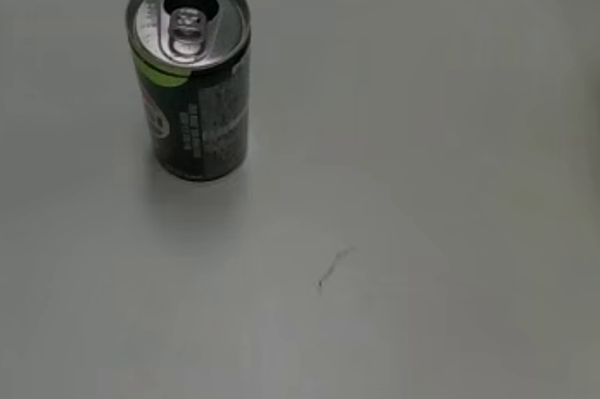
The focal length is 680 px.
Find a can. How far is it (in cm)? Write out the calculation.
Pixel: (191, 47)
Edges: (137, 75), (248, 75)
Apparent span = 248 - 137 = 111 px
True span ~ 4.6 cm
Depth = focal length * true span / apparent span = 680 * 4.6 / 111 = 28.2 cm
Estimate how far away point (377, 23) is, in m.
0.410
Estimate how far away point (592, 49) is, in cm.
42.5
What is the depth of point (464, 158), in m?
0.384
